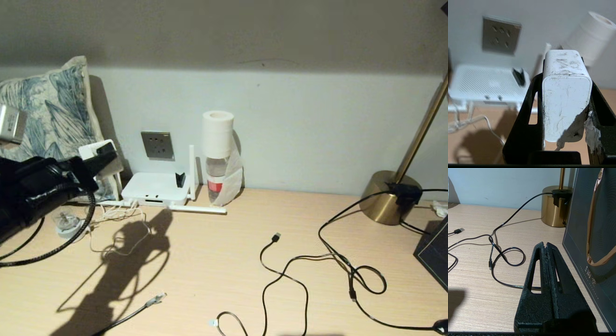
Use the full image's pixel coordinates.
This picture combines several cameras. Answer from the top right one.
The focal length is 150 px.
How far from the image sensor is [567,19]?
377mm

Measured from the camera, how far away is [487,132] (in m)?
0.39

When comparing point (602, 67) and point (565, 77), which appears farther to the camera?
point (602, 67)

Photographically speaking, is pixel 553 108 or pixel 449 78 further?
pixel 449 78

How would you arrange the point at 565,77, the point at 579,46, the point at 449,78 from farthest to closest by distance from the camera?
the point at 449,78 → the point at 579,46 → the point at 565,77

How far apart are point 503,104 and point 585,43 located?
26.8cm

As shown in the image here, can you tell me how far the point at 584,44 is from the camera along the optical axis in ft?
1.07

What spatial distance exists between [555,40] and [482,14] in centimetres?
18.8

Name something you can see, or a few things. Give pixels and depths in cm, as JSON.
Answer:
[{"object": "socket", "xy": [501, 35], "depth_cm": 38.1}, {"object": "scuffed white block", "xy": [566, 93], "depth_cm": 9.2}]

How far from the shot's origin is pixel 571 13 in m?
0.37

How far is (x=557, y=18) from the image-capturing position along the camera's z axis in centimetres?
37.2

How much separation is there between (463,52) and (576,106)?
1.294 feet

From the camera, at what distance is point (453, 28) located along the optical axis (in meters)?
0.37

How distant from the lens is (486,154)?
354 mm

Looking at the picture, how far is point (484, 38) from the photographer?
1.264ft

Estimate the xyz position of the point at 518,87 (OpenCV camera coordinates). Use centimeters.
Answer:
(-3.9, 1.1, 45.5)

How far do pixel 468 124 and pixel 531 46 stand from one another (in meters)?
0.26

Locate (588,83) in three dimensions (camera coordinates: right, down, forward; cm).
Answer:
(3.4, 0.0, 8.8)
